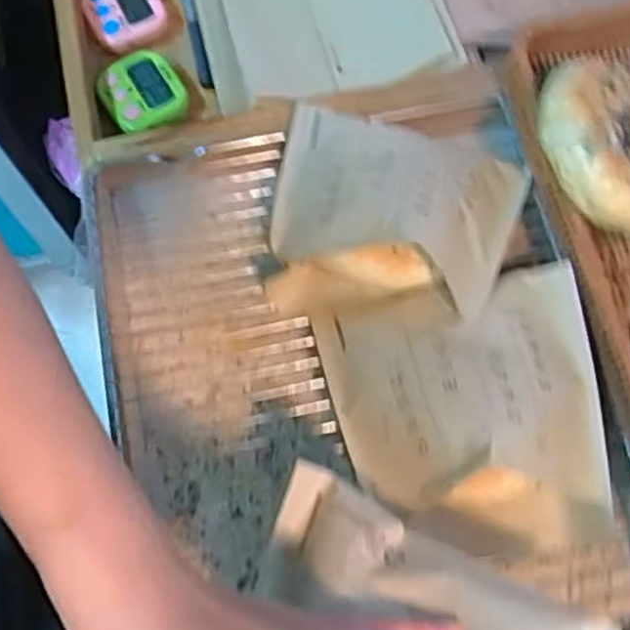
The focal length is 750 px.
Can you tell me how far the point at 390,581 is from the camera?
334mm

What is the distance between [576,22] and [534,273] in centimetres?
17.8

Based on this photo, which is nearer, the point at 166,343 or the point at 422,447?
the point at 422,447

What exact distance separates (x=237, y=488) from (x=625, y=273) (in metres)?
0.29

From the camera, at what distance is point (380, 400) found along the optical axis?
1.391ft

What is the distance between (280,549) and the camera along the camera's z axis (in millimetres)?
354

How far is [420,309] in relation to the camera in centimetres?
44.9

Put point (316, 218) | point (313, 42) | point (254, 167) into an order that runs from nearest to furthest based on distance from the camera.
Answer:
point (316, 218), point (254, 167), point (313, 42)

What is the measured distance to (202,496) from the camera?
0.48 m

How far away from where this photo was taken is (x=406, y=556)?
348 millimetres

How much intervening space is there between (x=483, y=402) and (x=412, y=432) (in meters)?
0.04

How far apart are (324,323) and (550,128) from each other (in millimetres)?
174

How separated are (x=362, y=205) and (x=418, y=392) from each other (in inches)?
4.39

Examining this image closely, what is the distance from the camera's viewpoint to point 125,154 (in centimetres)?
53.2

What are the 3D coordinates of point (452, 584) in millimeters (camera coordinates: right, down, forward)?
(62, 121, 335)

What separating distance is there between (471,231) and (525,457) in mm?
138

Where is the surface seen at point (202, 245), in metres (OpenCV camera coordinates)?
(-0.080, -0.049, 0.537)

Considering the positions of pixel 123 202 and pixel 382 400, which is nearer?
pixel 382 400

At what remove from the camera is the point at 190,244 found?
21.14 inches

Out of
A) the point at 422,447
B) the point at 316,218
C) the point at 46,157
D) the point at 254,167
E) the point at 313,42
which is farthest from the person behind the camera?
the point at 46,157

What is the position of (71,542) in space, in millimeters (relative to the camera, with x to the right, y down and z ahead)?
(-83, 78, 260)

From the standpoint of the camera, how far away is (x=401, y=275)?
44.9 centimetres

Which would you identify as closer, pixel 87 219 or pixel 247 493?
pixel 247 493
